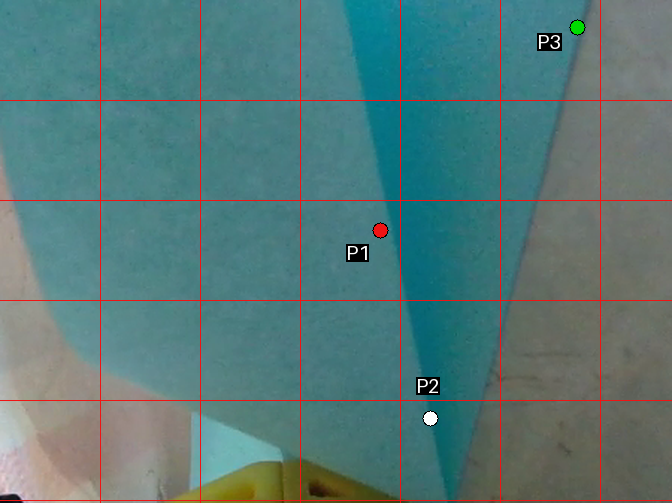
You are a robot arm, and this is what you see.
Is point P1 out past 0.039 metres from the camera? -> yep
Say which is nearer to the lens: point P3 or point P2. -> point P3
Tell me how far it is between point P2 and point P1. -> ~0.023 metres
